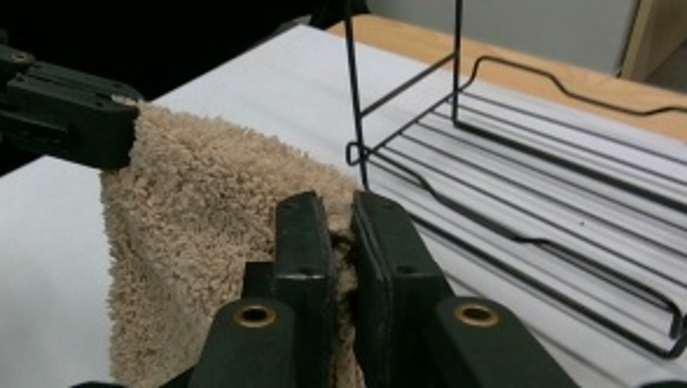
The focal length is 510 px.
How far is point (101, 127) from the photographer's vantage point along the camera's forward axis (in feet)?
0.51

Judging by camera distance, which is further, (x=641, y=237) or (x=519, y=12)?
(x=519, y=12)

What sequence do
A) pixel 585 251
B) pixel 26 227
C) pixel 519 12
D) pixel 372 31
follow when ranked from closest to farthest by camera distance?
pixel 585 251 < pixel 26 227 < pixel 372 31 < pixel 519 12

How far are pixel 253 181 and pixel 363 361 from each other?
5.4 centimetres

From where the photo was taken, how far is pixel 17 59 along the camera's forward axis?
16.3 cm

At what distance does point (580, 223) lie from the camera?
329 mm

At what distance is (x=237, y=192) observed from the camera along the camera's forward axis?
128 millimetres

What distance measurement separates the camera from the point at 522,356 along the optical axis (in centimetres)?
6.4

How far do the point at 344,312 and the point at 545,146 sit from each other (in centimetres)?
33.6

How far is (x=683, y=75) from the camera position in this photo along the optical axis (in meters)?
1.48

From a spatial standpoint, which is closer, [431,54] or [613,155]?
[613,155]

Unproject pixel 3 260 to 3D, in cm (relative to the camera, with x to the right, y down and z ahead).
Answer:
(-24.8, 4.9, 34.4)

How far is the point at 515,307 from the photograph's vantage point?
285 millimetres

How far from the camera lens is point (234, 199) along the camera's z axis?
0.13 metres

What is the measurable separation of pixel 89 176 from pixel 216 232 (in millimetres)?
332

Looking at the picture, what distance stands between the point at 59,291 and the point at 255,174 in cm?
26.6

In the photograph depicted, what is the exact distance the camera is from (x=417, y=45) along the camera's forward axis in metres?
0.57

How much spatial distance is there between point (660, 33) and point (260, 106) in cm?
133.8

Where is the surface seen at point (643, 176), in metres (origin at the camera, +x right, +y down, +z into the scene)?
(0.196, -0.011, 0.355)

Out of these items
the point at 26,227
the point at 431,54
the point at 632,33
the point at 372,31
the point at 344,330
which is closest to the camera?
the point at 344,330

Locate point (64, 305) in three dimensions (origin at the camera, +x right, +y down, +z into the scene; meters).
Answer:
(-0.181, 0.072, 0.309)

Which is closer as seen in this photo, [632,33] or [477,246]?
[477,246]

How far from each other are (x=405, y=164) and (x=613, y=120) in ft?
0.59
